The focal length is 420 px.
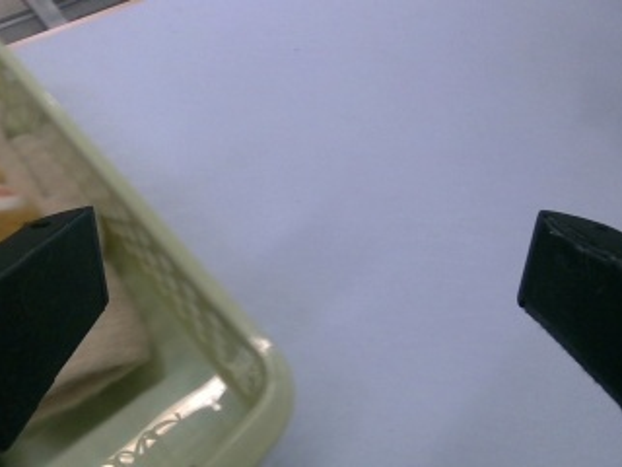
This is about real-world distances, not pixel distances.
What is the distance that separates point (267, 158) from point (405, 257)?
107mm

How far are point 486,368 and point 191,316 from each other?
0.149 metres

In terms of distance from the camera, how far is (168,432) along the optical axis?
7.13 inches

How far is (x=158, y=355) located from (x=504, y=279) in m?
0.192

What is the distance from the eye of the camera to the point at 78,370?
0.170m

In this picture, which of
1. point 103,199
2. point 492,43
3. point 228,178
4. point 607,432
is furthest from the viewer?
point 492,43

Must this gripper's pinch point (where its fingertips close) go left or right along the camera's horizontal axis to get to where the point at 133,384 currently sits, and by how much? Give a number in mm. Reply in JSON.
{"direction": "left", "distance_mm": 85}

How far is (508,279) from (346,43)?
223 mm

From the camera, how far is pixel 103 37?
1.056 feet

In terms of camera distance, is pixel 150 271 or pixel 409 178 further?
pixel 409 178

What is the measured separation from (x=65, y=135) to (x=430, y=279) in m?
0.197

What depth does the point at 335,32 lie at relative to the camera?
1.160ft

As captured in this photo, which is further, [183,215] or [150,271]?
[183,215]

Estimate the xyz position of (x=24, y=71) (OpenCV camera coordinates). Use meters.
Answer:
(-0.131, -0.074, 0.184)

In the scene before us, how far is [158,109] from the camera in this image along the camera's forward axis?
28.7cm

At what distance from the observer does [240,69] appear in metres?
0.317

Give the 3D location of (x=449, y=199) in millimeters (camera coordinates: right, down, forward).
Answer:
(87, -21, 272)

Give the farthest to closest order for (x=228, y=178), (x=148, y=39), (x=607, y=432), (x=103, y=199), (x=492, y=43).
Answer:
(x=492, y=43)
(x=148, y=39)
(x=228, y=178)
(x=607, y=432)
(x=103, y=199)

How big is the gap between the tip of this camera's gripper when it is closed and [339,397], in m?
0.118

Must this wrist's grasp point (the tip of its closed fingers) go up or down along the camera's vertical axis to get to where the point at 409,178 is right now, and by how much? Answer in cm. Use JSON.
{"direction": "up", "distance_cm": 3.8}

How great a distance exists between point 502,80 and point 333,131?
15.1 centimetres

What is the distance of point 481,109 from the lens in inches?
12.55

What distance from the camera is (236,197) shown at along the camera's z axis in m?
0.255

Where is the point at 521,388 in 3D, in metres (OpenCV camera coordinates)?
(0.104, 0.077, 0.214)

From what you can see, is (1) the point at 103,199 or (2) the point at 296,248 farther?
(2) the point at 296,248

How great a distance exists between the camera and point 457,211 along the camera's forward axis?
267mm

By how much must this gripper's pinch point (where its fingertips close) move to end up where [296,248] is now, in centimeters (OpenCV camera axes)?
(-1.2, 0.6, 13.0)
